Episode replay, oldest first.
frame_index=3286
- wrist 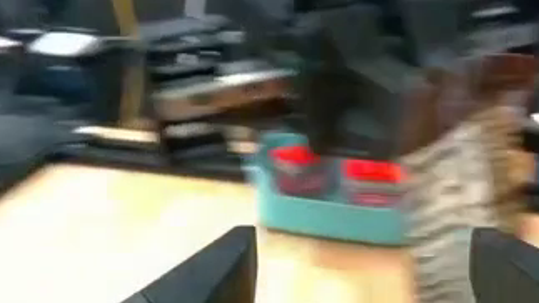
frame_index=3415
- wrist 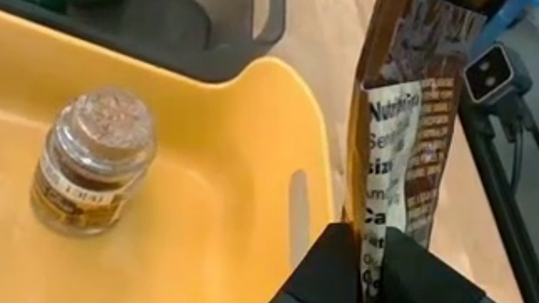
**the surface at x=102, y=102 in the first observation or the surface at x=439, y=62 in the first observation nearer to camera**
I'd say the surface at x=439, y=62 in the first observation.

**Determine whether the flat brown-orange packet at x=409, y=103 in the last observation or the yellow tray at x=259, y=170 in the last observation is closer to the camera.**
The flat brown-orange packet sits closer.

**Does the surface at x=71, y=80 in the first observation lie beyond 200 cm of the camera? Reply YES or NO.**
YES

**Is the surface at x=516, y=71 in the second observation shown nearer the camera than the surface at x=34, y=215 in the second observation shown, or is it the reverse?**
Should be the surface at x=34, y=215 in the second observation shown.

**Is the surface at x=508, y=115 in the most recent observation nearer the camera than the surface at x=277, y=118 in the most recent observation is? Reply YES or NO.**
NO

